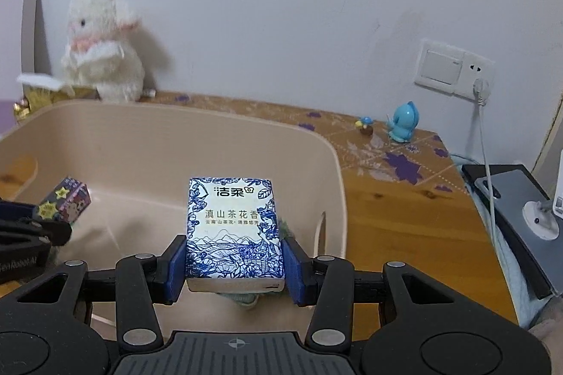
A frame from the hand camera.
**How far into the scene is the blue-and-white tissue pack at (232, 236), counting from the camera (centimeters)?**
13.9 centimeters

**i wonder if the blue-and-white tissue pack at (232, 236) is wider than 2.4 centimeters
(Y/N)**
Y

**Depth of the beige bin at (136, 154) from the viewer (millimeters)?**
330 millimeters

